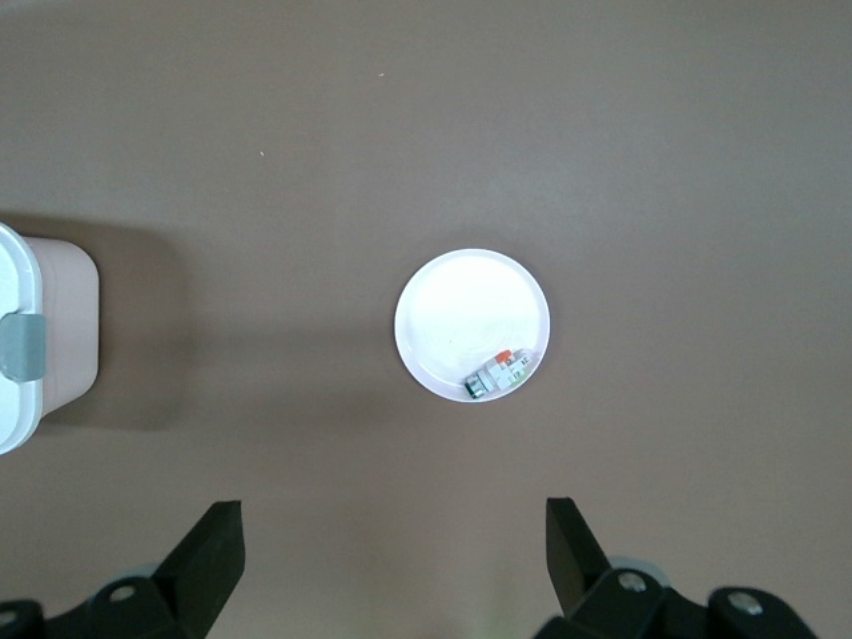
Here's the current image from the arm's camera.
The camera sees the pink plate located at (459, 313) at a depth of 63 cm.
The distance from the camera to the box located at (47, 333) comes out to 50 cm.
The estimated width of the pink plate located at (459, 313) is 19 cm.
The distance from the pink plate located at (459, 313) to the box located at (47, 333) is 43 cm.
